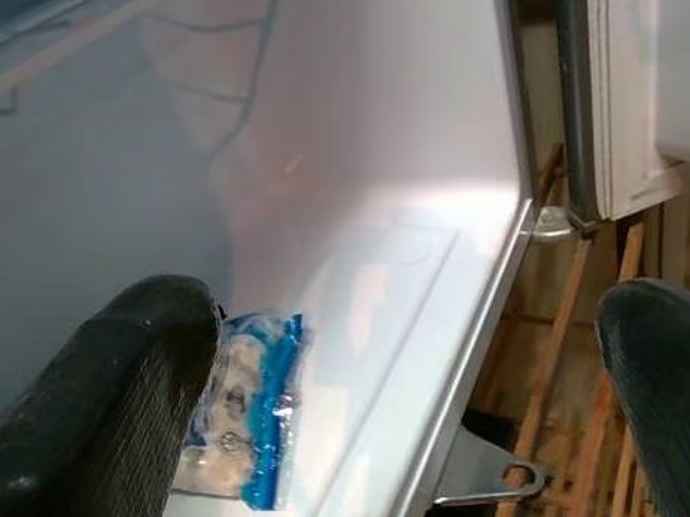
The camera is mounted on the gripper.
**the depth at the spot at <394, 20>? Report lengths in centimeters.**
33.9

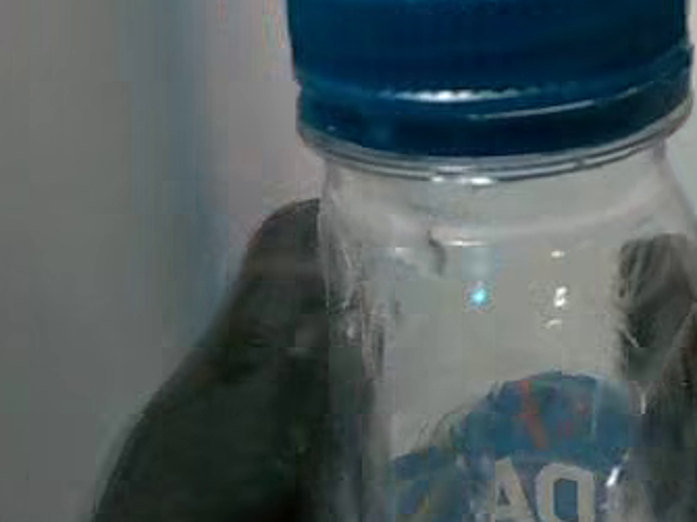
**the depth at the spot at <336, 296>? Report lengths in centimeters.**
7.1

